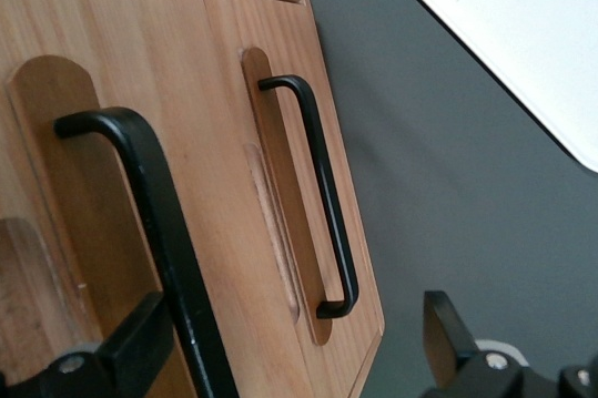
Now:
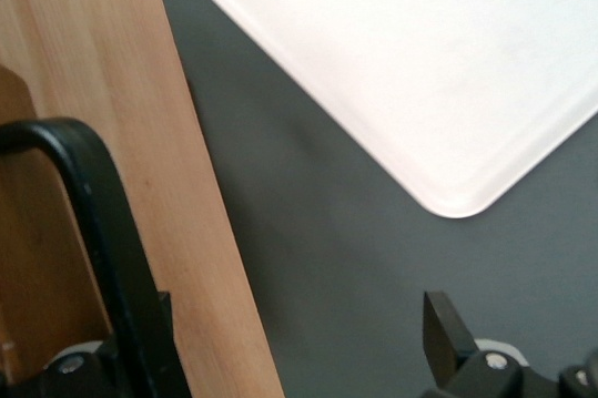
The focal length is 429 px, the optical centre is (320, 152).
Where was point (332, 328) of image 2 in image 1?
[454, 282]
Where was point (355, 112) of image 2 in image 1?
[509, 59]
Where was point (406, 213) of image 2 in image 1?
[554, 169]
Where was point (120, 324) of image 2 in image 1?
on the gripper
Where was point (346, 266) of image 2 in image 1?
[478, 221]
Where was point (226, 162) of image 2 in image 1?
[355, 108]
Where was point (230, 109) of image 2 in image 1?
[364, 52]
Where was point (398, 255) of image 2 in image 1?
[539, 212]
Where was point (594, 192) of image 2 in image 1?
out of view
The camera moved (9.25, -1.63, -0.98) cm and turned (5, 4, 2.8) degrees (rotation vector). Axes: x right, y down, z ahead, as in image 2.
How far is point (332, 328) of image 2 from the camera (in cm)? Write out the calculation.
In image 1: (454, 282)
Lens distortion: small
Corrected for the turn = (454, 282) rotated by (-5, -4, -2.8) degrees = (432, 315)
Disparity in x = 432 - 332 = 100 px
Pixels from centre = 432 - 320 = 112 px
Depth = (focal length * move right - pixels from centre * move ahead) / disparity = (429 * 9.25 - 112 * (-0.98)) / 100 = (3968.25 - (-109.76)) / 100 = 4078.01 / 100 = 40.8 cm
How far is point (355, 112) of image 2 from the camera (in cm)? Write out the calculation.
In image 1: (509, 59)
Lens distortion: small
Corrected for the turn = (509, 59) rotated by (-5, -4, -2.8) degrees = (468, 92)
Disparity in x = 468 - 355 = 113 px
Pixels from centre = 468 - 320 = 148 px
Depth = (focal length * move right - pixels from centre * move ahead) / disparity = (429 * 9.25 - 148 * (-0.98)) / 113 = (3968.25 - (-145.04)) / 113 = 4113.29 / 113 = 36.4 cm
